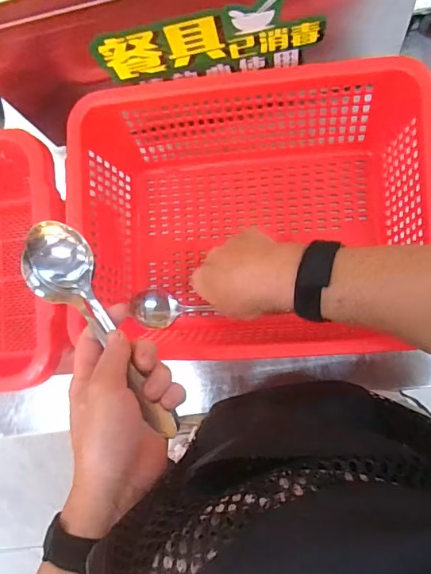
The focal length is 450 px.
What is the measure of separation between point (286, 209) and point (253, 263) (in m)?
0.163

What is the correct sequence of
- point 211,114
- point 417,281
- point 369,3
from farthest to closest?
point 211,114 > point 369,3 > point 417,281

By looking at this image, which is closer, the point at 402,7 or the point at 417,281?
the point at 417,281

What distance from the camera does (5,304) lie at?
21.61 inches

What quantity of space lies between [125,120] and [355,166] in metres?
0.250

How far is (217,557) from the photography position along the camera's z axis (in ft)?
0.525

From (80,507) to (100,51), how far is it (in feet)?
1.235

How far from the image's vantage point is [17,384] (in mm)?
423

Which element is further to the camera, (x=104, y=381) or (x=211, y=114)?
(x=211, y=114)

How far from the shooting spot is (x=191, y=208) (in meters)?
0.539

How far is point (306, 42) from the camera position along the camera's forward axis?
0.439 metres

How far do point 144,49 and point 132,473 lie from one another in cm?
36.0

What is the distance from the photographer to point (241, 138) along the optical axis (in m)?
0.505

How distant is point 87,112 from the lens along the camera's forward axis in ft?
1.506

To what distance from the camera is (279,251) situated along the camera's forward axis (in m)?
0.362

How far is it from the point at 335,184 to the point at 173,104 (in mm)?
190

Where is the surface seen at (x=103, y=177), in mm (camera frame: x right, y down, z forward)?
(-117, -113, 491)

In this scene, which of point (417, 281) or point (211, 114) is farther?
point (211, 114)

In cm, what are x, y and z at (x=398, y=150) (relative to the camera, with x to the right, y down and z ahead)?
(18.0, -13.3, 45.0)

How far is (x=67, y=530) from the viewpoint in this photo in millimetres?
273

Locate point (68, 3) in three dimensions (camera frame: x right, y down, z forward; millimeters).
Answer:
(-114, -219, 380)

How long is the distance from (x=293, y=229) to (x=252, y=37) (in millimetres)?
187

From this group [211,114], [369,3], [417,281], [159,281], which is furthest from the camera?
[159,281]
